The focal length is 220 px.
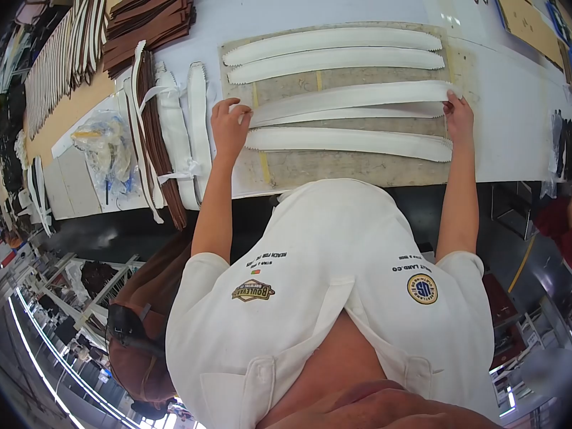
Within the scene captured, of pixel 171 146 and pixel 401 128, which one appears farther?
pixel 171 146

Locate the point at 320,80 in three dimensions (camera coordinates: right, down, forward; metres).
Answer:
(0.083, -0.322, 0.454)

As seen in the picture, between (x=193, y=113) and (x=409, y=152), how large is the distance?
581mm

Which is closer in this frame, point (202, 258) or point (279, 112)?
point (202, 258)

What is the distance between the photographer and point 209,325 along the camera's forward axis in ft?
0.680

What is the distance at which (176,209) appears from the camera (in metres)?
0.619

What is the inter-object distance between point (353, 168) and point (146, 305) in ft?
3.156

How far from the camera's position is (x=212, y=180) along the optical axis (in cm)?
44.6

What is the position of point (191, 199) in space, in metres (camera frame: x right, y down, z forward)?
(-0.286, -0.044, 0.626)

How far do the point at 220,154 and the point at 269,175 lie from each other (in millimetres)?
174

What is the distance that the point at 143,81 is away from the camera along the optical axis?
43.3 centimetres

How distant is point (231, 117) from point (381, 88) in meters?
0.351

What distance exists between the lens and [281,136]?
20.90 inches

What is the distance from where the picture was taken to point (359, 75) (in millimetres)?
435

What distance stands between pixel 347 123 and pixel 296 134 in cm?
13.2

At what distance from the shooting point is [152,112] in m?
0.486

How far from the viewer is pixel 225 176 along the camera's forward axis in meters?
0.448

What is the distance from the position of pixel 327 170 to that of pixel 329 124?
124 millimetres

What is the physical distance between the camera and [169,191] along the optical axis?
59.3cm

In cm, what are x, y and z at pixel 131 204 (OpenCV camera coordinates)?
(-59.1, -3.3, 69.2)

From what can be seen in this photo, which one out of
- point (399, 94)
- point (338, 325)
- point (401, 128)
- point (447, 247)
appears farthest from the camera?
point (401, 128)

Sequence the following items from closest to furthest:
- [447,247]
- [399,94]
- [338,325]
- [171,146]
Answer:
1. [338,325]
2. [447,247]
3. [399,94]
4. [171,146]

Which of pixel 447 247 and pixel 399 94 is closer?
pixel 447 247
